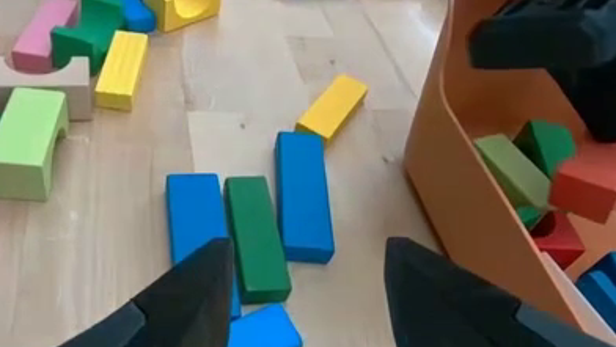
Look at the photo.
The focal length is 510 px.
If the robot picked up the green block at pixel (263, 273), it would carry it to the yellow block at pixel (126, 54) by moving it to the left in the frame.
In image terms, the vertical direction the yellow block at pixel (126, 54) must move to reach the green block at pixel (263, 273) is down.
